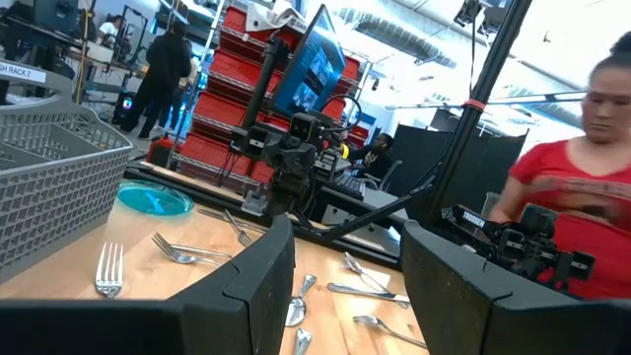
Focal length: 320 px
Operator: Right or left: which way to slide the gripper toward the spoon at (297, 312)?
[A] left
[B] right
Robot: [A] left
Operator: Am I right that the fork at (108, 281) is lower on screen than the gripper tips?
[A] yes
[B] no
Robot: [A] yes
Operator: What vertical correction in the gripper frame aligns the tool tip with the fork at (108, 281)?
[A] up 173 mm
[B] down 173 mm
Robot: [B] down 173 mm
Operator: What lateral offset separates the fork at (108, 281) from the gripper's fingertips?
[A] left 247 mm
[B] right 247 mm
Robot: [A] left 247 mm
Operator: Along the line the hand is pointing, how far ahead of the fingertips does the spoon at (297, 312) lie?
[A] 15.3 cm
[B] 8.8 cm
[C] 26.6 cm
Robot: [C] 26.6 cm
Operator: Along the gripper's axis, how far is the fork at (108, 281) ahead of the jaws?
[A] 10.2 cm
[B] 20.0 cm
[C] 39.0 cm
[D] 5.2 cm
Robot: [B] 20.0 cm
